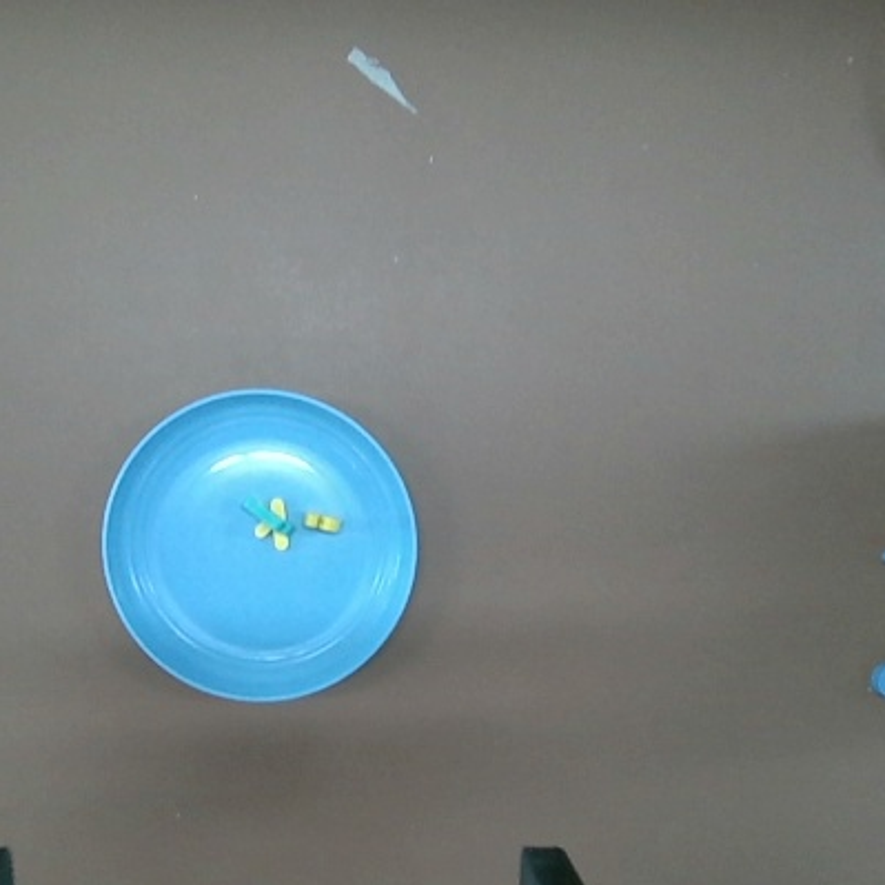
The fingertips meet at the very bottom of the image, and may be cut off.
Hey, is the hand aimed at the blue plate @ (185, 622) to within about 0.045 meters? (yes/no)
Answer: no
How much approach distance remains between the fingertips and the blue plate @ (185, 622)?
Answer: About 39.5 centimeters.
